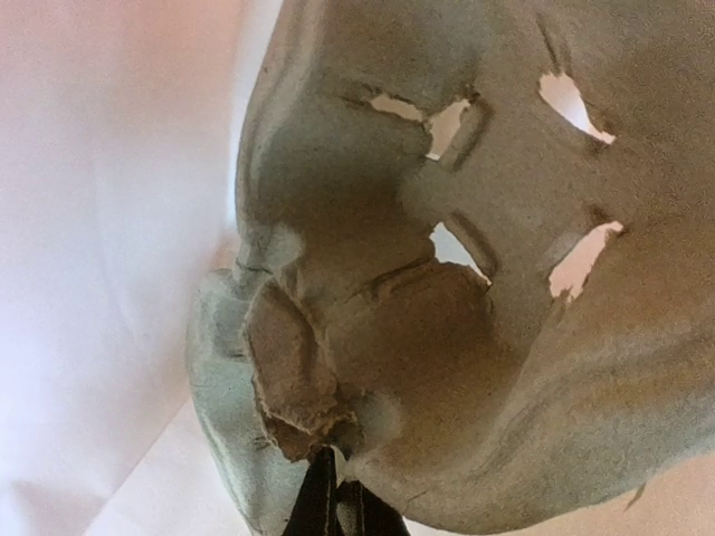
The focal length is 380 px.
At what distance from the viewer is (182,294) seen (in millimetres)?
296

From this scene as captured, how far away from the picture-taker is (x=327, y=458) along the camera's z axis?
83 millimetres

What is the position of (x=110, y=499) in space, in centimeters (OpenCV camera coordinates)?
(-25.3, 24.4, 30.0)

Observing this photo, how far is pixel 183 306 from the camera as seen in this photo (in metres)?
0.294

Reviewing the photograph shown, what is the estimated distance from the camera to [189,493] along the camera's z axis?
0.247m

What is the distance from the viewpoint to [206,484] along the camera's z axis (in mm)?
241

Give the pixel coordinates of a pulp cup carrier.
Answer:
(447, 335)

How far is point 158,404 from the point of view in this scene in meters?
0.282

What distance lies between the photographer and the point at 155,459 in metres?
0.271

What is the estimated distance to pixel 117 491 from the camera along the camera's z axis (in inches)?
11.59

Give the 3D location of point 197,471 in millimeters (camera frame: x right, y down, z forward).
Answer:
(-115, 153, 247)
